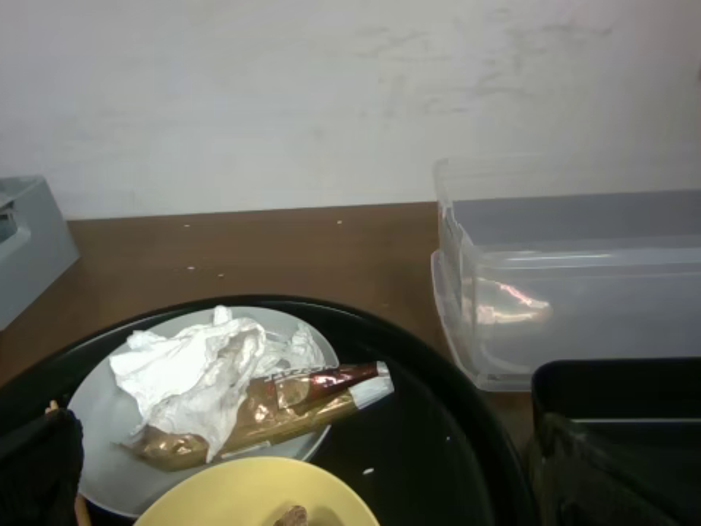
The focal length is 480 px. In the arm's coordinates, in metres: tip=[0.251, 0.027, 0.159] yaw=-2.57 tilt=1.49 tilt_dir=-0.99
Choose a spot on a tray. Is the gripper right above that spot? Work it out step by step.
Tray: at (659, 395)
Spot straight below the gripper: below the picture
Offset right in the picture ≈ 0.194 m
Offset up in the picture ≈ 0.139 m
Picture right, in the arm's axes = (cos(yaw), sin(yaw)) = (cos(-2.57), sin(-2.57)) = (-0.841, -0.541)
Picture up, in the arm's axes = (-sin(yaw), cos(yaw)) = (0.541, -0.841)
Move = offset right · picture right + offset up · picture up = 0.194 · (-0.841, -0.541) + 0.139 · (0.541, -0.841) = (-0.088, -0.222) m
Goal = tip + move = (0.251, 0.027) + (-0.088, -0.222) = (0.163, -0.195) m
Length of the move = √((-0.088)² + (-0.222)²) = 0.239 m
Lined up (within 0.02 m)? 0.239 ≥ 0.02, so no
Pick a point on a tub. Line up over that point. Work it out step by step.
Tub: at (614, 278)
Spot straight below the gripper: below the picture
Offset right in the picture ≈ 0.169 m
Offset up in the picture ≈ 0.167 m
Picture right, in the arm's axes = (cos(yaw), sin(yaw)) = (cos(-2.57), sin(-2.57)) = (-0.841, -0.541)
Picture up, in the arm's axes = (-sin(yaw), cos(yaw)) = (0.541, -0.841)
Move = offset right · picture right + offset up · picture up = 0.169 · (-0.841, -0.541) + 0.167 · (0.541, -0.841) = (-0.052, -0.232) m
Goal = tip + move = (0.251, 0.027) + (-0.052, -0.232) = (0.199, -0.205) m
Length of the move = √((-0.052)² + (-0.232)²) = 0.238 m
Lined up already (within 0.02 m)? 0.238 ≥ 0.02, so no
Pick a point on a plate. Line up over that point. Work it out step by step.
Plate: at (104, 453)
Spot straight below the gripper: below the picture
Offset right in the picture ≈ -0.146 m
Offset up in the picture ≈ 0.137 m
Picture right, in the arm's axes = (cos(yaw), sin(yaw)) = (cos(-2.57), sin(-2.57)) = (-0.841, -0.541)
Picture up, in the arm's axes = (-sin(yaw), cos(yaw)) = (0.541, -0.841)
Move = offset right · picture right + offset up · picture up = -0.146 · (-0.841, -0.541) + 0.137 · (0.541, -0.841) = (0.197, -0.036) m
Goal = tip + move = (0.251, 0.027) + (0.197, -0.036) = (0.448, -0.009) m
Length of the move = √(0.197² + (-0.036)²) = 0.200 m
Lined up already (within 0.02 m)? 0.200 ≥ 0.02, so no
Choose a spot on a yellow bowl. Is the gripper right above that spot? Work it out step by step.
Yellow bowl: at (265, 496)
Spot straight below the gripper: below the picture
Offset right in the picture ≈ -0.033 m
Offset up in the picture ≈ 0.077 m
Picture right, in the arm's axes = (cos(yaw), sin(yaw)) = (cos(-2.57), sin(-2.57)) = (-0.841, -0.541)
Picture up, in the arm's axes = (-sin(yaw), cos(yaw)) = (0.541, -0.841)
Move = offset right · picture right + offset up · picture up = -0.033 · (-0.841, -0.541) + 0.077 · (0.541, -0.841) = (0.069, -0.047) m
Goal = tip + move = (0.251, 0.027) + (0.069, -0.047) = (0.320, -0.020) m
Length of the move = √(0.069² + (-0.047)²) = 0.083 m
Lined up (within 0.02 m)? 0.083 ≥ 0.02, so no
